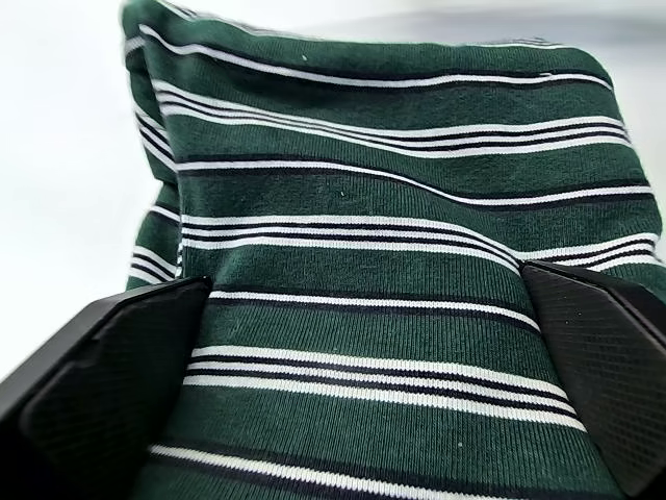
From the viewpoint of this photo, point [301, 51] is 11.3 cm away.
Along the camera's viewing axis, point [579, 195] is 10.4 cm out.
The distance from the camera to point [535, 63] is 11.8 cm.
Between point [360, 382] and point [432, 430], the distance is 1.9 cm.
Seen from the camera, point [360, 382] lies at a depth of 7.7 cm.
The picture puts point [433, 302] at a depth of 8.6 cm.
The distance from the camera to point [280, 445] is 7.0 cm.
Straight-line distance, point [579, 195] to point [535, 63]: 5.5 cm.
